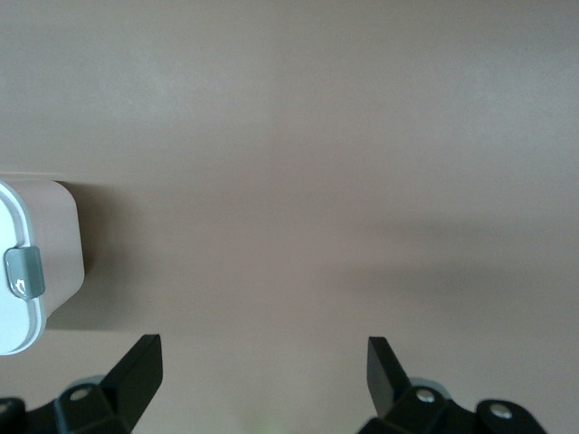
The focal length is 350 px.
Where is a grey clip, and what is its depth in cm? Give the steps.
Location: (25, 272)
Edges: (20, 247), (28, 301)
Apparent size = sqrt((28 - 20)^2 + (301 - 247)^2) = 55 px
Physical size ≈ 6.7 cm
Distance from the camera = focal length * physical size / apparent size = 350 * 6.7 / 55 = 42.6 cm
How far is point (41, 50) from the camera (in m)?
0.507
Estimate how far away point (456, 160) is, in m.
0.524
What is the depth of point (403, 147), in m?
0.522
